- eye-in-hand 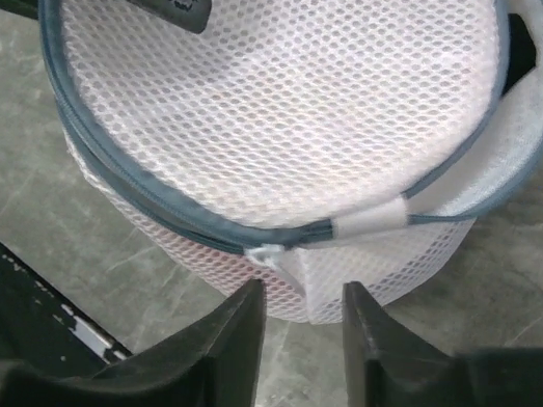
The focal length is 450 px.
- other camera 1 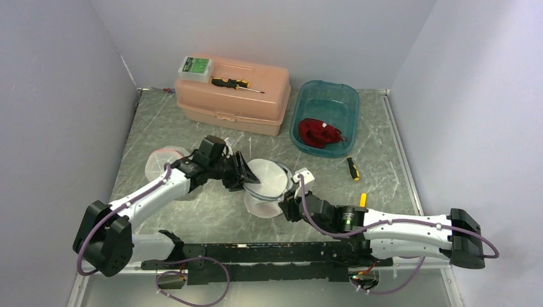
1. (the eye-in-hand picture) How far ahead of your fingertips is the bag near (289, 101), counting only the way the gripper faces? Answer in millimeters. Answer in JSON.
{"estimate_mm": 47}
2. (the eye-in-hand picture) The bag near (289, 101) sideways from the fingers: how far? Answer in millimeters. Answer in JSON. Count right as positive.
{"right_mm": -5}
